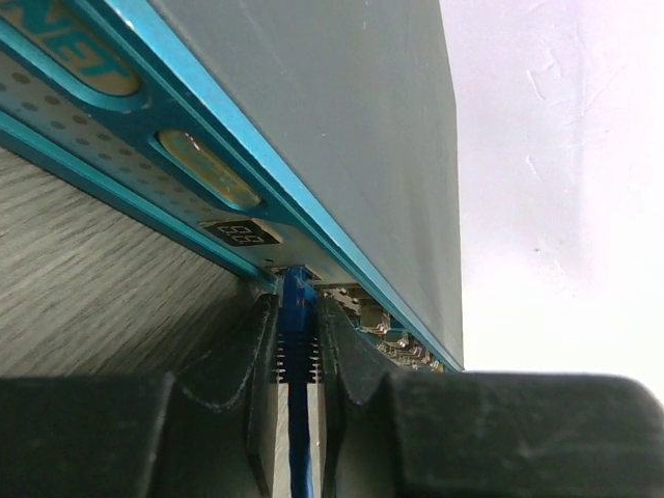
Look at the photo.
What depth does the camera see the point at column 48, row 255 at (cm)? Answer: Looking through the camera, the point at column 48, row 255 is about 8.1 centimeters away.
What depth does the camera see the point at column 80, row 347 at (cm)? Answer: Looking through the camera, the point at column 80, row 347 is about 8.6 centimeters away.
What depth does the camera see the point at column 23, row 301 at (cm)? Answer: Looking through the camera, the point at column 23, row 301 is about 7.6 centimeters away.
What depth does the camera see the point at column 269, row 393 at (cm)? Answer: Looking through the camera, the point at column 269, row 393 is about 9.8 centimeters away.
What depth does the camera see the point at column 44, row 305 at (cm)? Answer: Looking through the camera, the point at column 44, row 305 is about 7.9 centimeters away.
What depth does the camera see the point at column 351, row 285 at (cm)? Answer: Looking through the camera, the point at column 351, row 285 is about 14.4 centimeters away.
